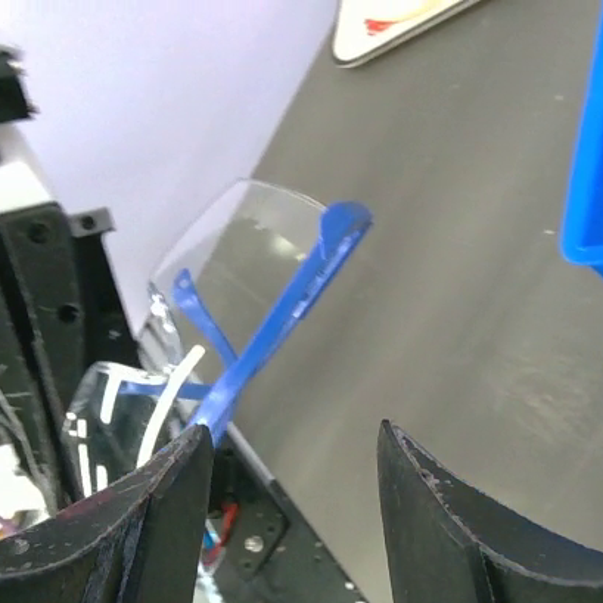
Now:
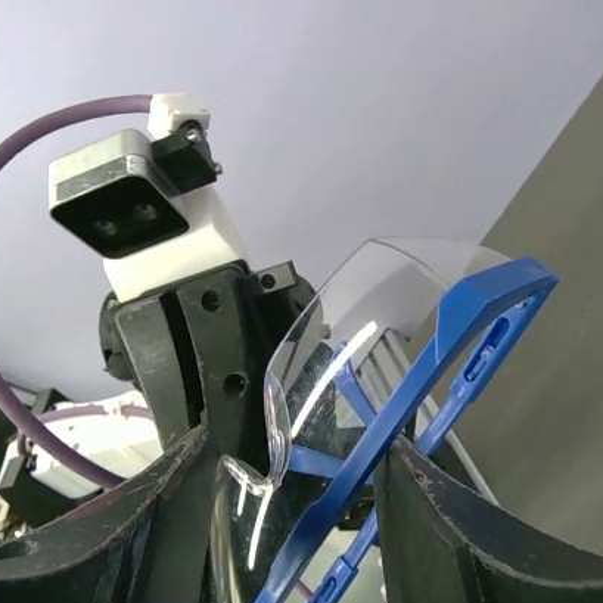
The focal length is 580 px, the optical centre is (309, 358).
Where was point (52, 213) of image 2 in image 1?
moved
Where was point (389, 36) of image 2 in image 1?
[104, 20]
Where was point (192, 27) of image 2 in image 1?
out of view
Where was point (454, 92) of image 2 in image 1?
[180, 78]
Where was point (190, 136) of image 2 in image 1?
moved
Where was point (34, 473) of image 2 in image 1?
out of view
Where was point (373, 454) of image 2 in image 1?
moved
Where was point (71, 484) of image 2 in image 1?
out of view
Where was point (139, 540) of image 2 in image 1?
on the gripper
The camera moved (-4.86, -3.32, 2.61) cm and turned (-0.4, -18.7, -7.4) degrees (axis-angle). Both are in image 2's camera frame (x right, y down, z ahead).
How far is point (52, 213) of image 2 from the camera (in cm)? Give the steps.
In image 1: it moved, so can't triangulate
Depth ≈ 20.5 cm
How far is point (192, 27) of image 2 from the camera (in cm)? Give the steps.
In image 1: out of view, so can't triangulate
Depth ≈ 56.1 cm
